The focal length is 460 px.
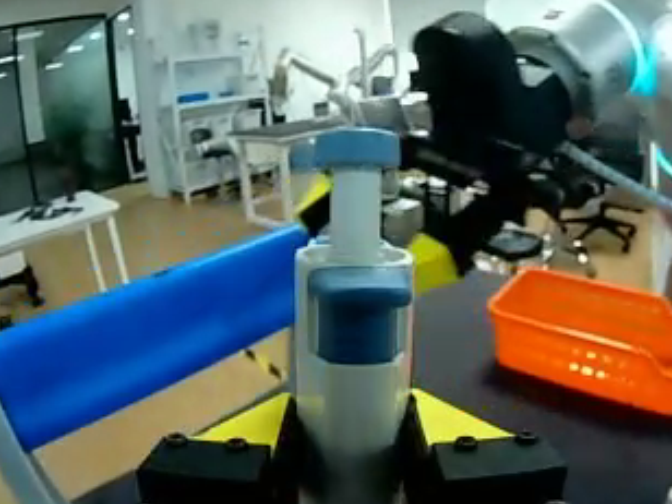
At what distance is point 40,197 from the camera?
4846mm

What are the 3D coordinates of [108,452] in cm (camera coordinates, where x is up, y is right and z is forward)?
(-73.1, -81.5, 141.0)

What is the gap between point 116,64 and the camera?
16.985ft

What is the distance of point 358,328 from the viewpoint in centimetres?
10.8

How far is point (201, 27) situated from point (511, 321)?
15.455 feet

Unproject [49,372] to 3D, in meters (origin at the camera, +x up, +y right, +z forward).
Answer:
(-0.071, -0.164, 0.223)

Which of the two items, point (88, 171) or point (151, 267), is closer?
point (151, 267)

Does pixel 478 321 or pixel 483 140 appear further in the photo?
pixel 478 321

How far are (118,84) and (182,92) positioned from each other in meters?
1.541

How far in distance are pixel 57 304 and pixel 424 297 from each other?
257.0 centimetres

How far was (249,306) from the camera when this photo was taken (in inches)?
12.43

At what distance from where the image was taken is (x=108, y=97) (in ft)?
17.223

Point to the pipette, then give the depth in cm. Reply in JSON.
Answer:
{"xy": [352, 422], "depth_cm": 11.2}

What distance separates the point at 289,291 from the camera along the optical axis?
339 mm

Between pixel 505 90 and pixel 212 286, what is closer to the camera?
pixel 505 90

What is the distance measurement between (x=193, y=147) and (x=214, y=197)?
22.07 inches

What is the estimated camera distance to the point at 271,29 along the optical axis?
5.085 m

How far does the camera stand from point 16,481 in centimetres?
19.6
